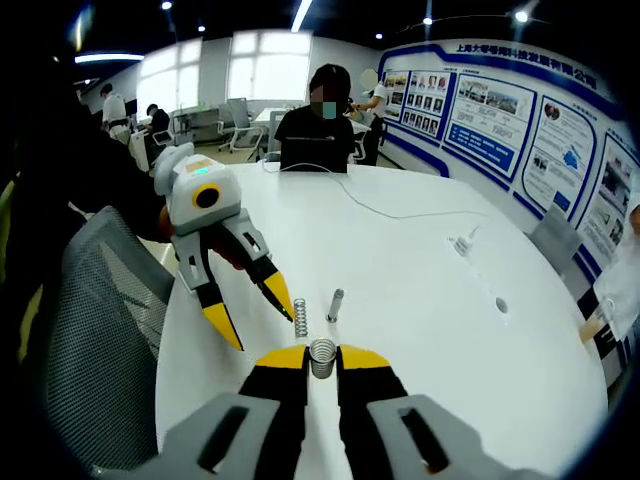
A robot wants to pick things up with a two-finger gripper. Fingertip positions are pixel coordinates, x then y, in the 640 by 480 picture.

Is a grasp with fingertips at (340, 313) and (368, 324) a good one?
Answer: No

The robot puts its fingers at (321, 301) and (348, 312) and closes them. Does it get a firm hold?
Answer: Yes

